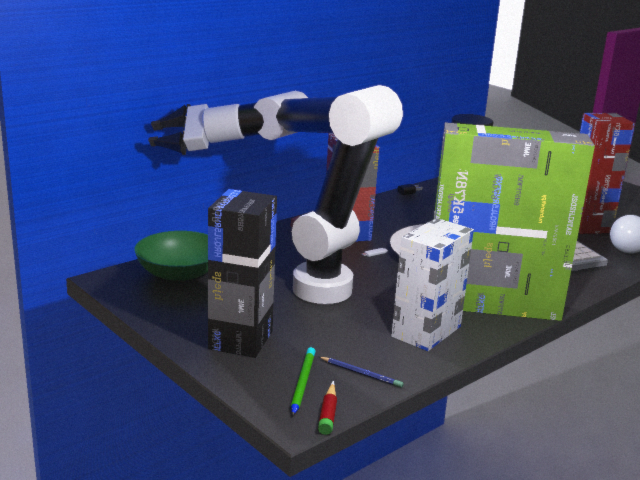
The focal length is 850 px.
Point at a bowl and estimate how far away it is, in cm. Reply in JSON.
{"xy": [174, 254], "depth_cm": 135.5}
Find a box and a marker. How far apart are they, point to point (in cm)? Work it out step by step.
Box: pixel (605, 169), depth: about 150.5 cm
Marker: pixel (328, 411), depth: about 97.2 cm
Offset across the image: about 59.2 cm
Depth offset = 150.5 - 97.2 = 53.3 cm
Distance = sqrt(offset across the image^2 + depth offset^2) = sqrt(59.2^2 + 53.3^2) = 79.7 cm
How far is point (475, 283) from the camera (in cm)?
122.9
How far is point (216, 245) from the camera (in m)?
1.05
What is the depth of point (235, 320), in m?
1.09
